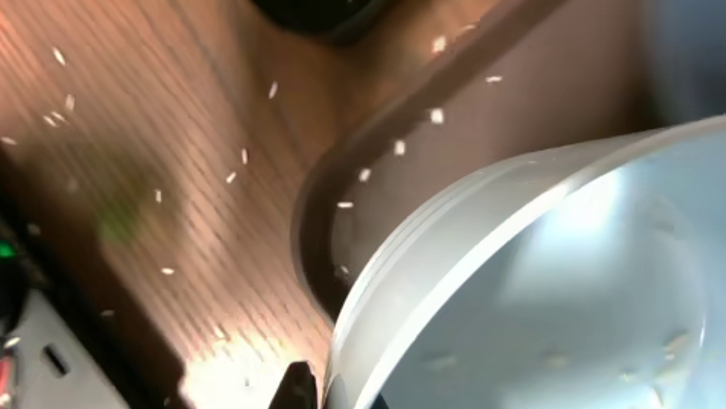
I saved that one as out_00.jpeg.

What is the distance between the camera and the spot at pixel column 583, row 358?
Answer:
13.6 centimetres
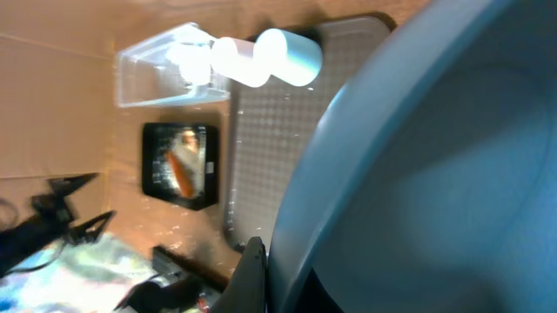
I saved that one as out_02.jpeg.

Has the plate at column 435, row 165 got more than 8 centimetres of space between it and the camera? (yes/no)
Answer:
yes
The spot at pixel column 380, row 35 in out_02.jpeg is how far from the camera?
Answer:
37.6 centimetres
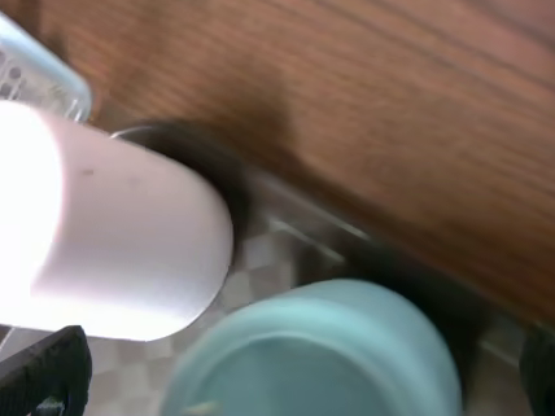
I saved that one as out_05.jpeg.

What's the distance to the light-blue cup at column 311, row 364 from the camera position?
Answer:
7.7 centimetres
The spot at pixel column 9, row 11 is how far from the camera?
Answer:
25.9 centimetres
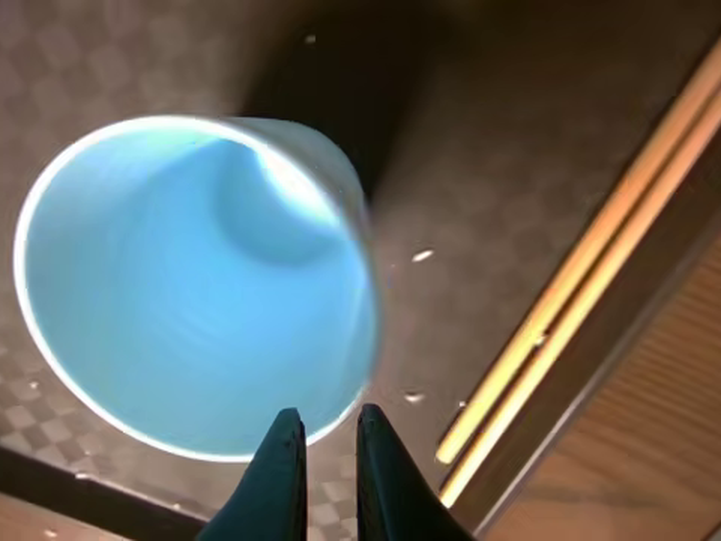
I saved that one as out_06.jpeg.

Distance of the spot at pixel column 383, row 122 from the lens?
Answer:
16.5 centimetres
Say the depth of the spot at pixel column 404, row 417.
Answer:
21.0 centimetres
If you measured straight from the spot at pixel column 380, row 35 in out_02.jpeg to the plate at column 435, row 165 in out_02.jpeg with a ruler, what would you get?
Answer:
31.8 centimetres
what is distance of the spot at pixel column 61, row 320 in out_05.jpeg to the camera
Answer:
12.4 centimetres
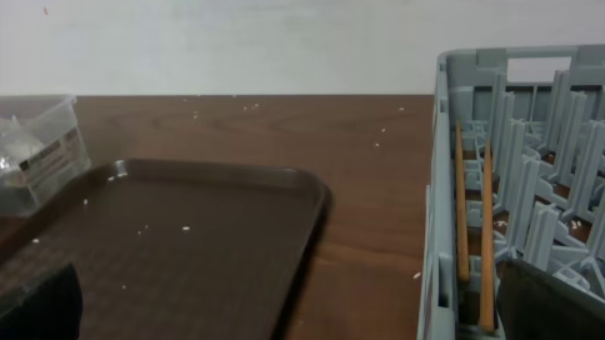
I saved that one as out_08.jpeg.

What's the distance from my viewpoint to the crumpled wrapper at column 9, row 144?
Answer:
40.2 centimetres
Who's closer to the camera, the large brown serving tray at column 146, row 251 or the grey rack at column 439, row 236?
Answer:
the grey rack
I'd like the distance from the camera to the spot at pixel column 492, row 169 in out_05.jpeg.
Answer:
15.9 centimetres
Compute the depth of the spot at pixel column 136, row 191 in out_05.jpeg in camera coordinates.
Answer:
12.8 centimetres
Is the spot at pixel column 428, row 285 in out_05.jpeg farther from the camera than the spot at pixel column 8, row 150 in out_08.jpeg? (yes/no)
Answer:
no
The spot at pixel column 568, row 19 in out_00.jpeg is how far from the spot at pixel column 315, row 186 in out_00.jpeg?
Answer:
12.5 centimetres
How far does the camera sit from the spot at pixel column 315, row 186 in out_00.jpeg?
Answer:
21.6 centimetres
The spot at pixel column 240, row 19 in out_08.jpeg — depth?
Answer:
60.9 centimetres
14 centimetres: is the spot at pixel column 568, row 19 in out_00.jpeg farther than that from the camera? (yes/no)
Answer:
yes
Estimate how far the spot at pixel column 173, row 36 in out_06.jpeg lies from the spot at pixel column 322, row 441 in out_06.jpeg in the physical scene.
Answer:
16.9 centimetres
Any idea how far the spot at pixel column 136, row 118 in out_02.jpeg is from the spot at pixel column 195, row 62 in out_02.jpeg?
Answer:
37.5 centimetres
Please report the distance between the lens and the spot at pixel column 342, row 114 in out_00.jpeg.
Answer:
21.9 centimetres
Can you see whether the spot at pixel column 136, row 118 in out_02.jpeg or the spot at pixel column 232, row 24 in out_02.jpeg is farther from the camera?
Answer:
the spot at pixel column 136, row 118 in out_02.jpeg
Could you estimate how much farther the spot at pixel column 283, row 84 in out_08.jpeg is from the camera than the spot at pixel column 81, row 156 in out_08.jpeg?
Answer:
14.9 centimetres
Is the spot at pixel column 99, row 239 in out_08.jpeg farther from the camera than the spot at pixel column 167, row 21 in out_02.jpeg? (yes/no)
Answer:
no
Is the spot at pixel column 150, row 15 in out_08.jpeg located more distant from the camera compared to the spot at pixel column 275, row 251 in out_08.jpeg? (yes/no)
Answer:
yes
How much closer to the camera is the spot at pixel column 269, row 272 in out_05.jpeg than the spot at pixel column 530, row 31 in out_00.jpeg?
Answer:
3.8 centimetres
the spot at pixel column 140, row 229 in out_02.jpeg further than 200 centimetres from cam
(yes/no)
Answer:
no
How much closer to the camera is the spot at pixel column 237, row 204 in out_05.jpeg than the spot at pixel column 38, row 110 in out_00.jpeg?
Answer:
5.4 centimetres
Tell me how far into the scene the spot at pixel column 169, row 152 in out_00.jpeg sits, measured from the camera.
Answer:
22.8 centimetres
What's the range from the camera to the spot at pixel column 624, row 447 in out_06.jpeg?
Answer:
21.4 centimetres
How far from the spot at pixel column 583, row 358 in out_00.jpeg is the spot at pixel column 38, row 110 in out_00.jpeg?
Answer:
25.8 centimetres
